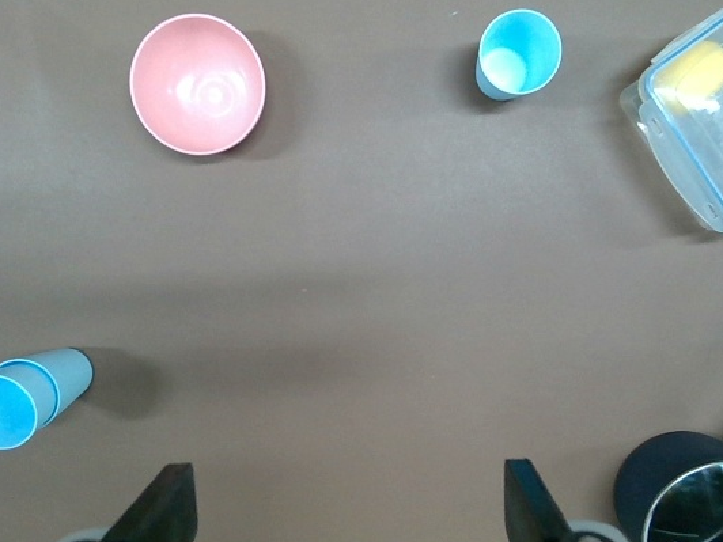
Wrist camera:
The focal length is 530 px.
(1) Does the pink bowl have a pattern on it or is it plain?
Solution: It's plain
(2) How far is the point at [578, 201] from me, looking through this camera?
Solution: The camera is 0.570 metres from the point at [578, 201].
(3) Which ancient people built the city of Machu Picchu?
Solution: The Inca built Machu Picchu in the 15th century.
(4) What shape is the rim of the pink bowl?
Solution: Round
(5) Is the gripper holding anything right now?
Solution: No, nothing
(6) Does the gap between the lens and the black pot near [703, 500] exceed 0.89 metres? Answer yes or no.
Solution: no
